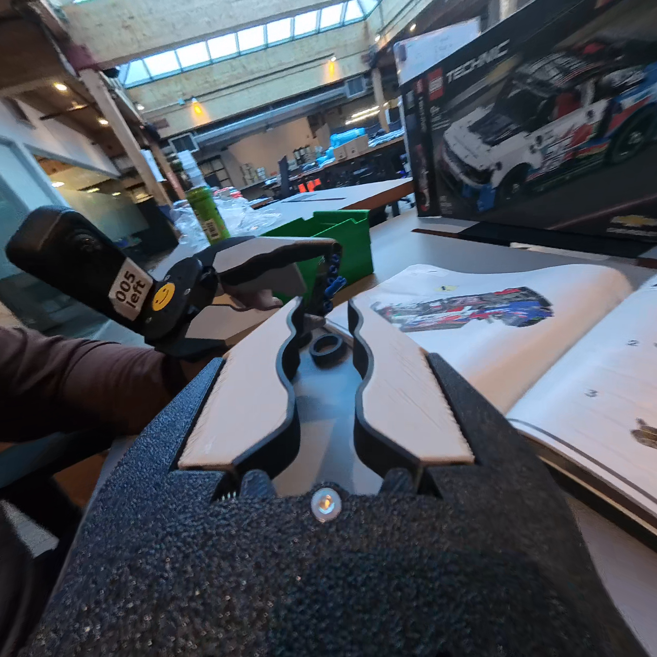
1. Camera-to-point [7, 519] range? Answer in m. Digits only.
0.267
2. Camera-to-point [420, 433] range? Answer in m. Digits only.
0.069
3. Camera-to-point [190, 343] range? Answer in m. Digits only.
0.185
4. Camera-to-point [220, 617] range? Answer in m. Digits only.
0.039
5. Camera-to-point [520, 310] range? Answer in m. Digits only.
0.227
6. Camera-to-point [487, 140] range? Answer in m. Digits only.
0.442
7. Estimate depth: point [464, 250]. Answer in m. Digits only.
0.444
